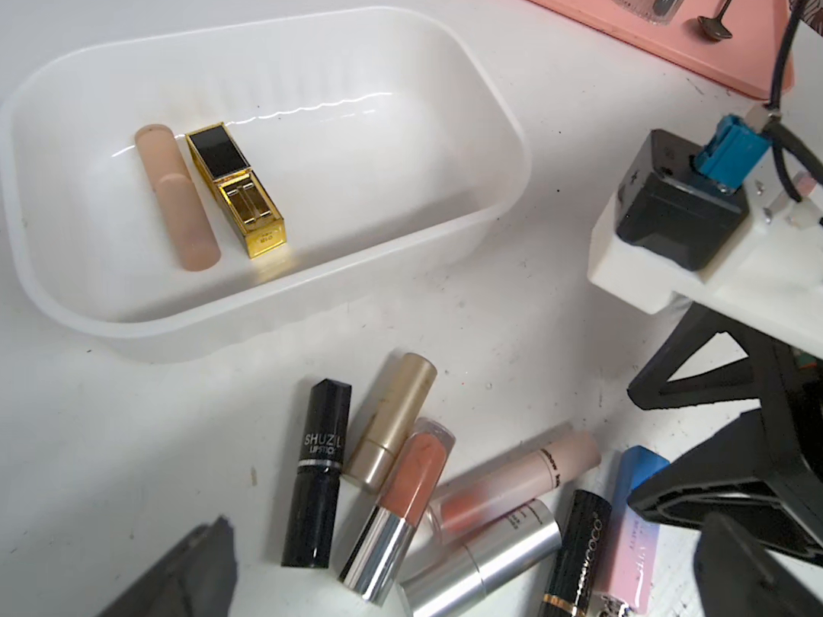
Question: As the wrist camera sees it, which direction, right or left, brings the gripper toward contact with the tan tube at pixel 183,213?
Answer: left

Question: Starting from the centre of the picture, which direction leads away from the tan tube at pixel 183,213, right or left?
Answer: right

